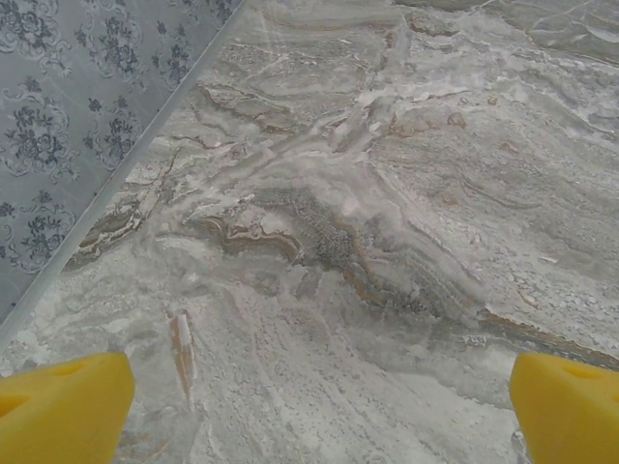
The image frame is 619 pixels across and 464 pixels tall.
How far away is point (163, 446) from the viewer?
0.656ft

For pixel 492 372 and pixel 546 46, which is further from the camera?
pixel 546 46

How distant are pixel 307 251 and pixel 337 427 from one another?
104 millimetres

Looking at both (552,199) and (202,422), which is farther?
(552,199)

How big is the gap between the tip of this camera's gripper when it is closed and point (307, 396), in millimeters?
122

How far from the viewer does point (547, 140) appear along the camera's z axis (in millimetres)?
265

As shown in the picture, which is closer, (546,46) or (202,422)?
(202,422)

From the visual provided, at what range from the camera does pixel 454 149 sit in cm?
27.2

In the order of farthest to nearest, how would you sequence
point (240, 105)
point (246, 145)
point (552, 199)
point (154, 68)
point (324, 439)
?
point (154, 68) → point (240, 105) → point (246, 145) → point (552, 199) → point (324, 439)

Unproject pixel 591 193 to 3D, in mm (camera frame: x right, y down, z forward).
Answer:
(177, -25, 240)

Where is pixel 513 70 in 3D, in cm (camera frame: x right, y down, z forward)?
(16.1, -13.2, 30.4)

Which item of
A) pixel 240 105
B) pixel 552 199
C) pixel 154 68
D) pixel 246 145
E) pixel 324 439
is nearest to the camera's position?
pixel 324 439

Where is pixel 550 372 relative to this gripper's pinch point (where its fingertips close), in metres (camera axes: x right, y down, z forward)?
(0.048, -0.006, -0.015)

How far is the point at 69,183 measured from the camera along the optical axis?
33.2 centimetres

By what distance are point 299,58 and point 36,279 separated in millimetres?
304

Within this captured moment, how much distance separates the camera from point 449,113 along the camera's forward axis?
29.0 centimetres

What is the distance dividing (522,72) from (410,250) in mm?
189

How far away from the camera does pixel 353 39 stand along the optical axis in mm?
352

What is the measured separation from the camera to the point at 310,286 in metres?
0.234

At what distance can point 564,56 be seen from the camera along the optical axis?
304 millimetres

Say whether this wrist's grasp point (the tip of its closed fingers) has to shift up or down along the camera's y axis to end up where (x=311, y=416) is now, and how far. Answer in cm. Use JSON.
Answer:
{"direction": "down", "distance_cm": 6.1}

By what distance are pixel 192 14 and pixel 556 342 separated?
467 mm

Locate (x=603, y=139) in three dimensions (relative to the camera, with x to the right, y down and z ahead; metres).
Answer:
(0.199, -0.064, 0.259)

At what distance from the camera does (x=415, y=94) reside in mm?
305

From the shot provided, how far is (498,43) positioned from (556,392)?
0.334 meters

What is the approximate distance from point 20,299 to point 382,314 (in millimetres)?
299

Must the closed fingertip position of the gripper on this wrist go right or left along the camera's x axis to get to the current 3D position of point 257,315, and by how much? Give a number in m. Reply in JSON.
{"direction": "left", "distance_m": 0.035}
